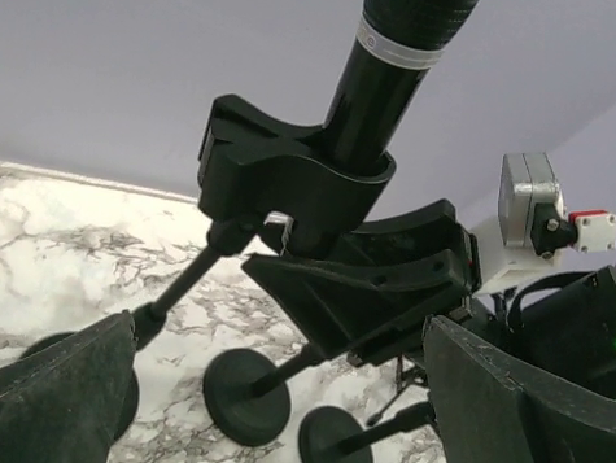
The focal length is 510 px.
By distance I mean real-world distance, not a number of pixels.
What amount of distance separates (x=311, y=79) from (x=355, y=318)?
37.7 centimetres

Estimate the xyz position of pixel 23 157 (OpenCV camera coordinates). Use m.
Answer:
(-0.300, -0.078, 0.534)

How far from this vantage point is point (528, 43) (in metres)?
0.682

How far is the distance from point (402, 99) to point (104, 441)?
17.5cm

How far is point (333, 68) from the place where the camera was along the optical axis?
0.594 m

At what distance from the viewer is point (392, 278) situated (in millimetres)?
275

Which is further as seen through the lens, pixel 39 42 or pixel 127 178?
pixel 127 178

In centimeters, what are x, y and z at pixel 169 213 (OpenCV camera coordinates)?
(-17.4, -2.2, 63.8)

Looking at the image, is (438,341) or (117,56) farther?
(117,56)

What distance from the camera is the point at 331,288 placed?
0.294 m

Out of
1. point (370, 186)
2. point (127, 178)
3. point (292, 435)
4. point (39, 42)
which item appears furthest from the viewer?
point (127, 178)

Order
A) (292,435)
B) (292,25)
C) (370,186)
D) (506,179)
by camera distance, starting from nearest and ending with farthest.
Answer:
(370,186)
(506,179)
(292,25)
(292,435)

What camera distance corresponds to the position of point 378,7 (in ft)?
0.656

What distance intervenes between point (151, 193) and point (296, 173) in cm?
43.6

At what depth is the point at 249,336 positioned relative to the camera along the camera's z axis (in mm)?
608

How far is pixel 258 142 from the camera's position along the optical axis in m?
0.244

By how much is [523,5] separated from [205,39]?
0.383m

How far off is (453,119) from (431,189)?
188 mm

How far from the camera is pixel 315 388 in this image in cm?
63.1

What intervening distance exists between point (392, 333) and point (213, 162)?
0.142 metres

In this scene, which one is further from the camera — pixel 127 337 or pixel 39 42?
pixel 39 42

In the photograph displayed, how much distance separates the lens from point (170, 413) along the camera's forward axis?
478mm

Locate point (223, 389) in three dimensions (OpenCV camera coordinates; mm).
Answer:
(-88, 165, 517)
